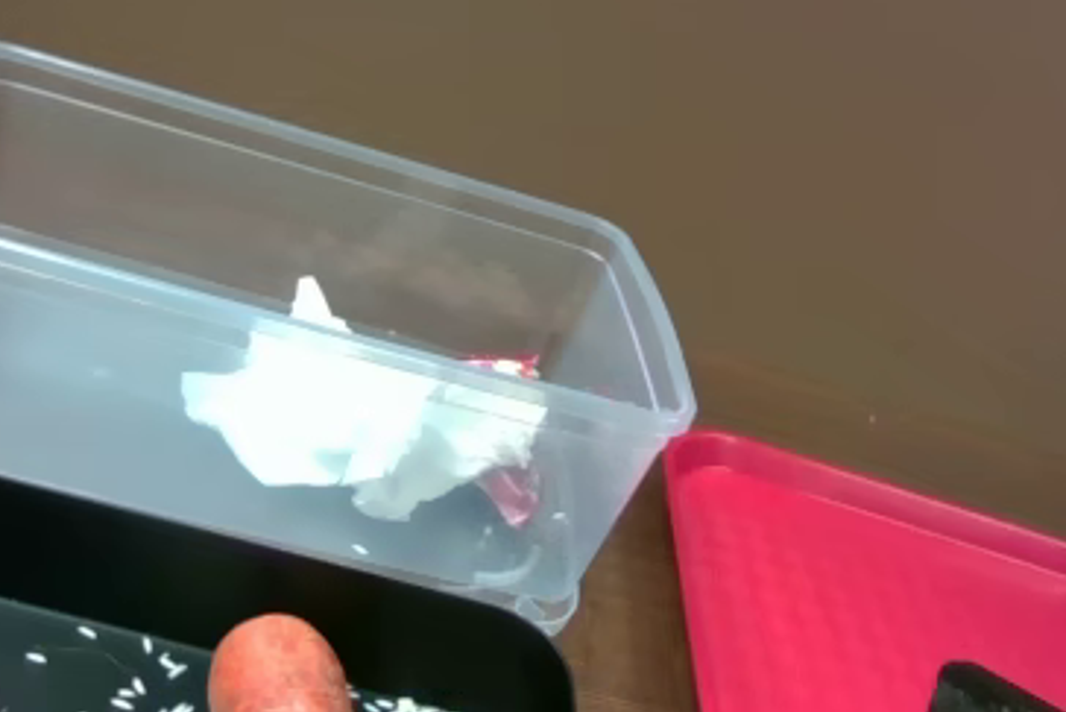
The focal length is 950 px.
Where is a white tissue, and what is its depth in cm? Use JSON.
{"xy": [329, 420], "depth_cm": 32.3}
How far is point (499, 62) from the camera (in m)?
0.562
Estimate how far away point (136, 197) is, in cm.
45.9
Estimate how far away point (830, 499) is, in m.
0.507
